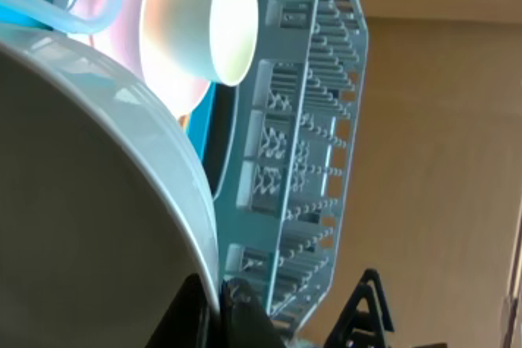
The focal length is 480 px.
Aiming the tool tip at the small white cup without moving forward requires 0.008 meters to the left and 0.014 meters up.
In the pointing direction, the distance still to close between the jaws and the dish rack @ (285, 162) is 0.339 meters.
The image puts the small white cup at a depth of 0.273 meters.
To bring the tool in line with the dish rack, nudge it right.
